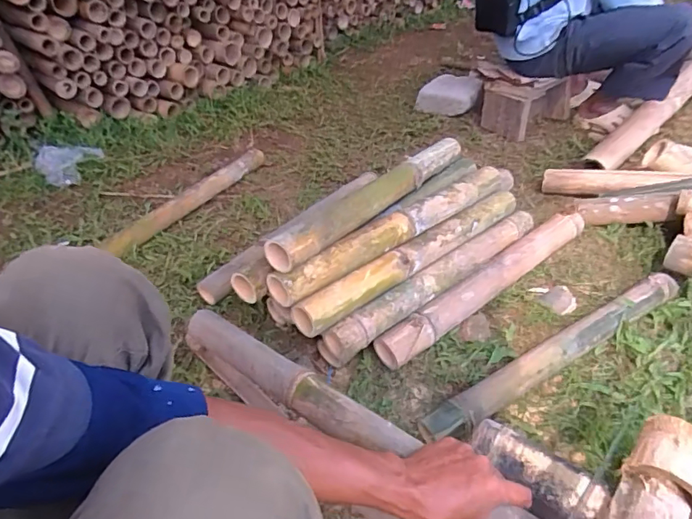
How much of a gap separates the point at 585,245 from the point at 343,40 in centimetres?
190.2

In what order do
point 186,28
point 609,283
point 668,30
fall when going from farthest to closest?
point 186,28
point 668,30
point 609,283

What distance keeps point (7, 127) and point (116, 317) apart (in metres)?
1.680

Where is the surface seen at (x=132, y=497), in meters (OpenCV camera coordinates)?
(-0.107, 0.119, 0.246)

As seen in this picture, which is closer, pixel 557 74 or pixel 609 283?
pixel 609 283

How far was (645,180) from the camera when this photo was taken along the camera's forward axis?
1221 mm

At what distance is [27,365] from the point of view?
0.298 m

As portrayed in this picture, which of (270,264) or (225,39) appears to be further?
(225,39)

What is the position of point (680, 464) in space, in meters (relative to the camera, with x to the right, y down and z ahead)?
(0.377, 0.231, 0.552)

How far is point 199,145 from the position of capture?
5.575 ft

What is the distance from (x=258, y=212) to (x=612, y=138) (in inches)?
42.16

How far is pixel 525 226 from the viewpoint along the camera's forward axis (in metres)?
1.153

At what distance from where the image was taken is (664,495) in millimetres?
524

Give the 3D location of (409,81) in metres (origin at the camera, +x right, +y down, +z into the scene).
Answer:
(0.286, -0.800, 2.196)

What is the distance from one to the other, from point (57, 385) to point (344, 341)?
0.551m

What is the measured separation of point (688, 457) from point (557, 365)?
11.91 inches

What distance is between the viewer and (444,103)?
1850mm

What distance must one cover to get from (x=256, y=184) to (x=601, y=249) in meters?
0.942

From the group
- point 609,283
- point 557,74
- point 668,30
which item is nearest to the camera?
point 609,283

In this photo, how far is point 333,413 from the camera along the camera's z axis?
24.34 inches

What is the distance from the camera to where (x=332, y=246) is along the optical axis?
2.761 ft

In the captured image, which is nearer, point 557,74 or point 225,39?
point 557,74

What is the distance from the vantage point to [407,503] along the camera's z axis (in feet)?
1.544
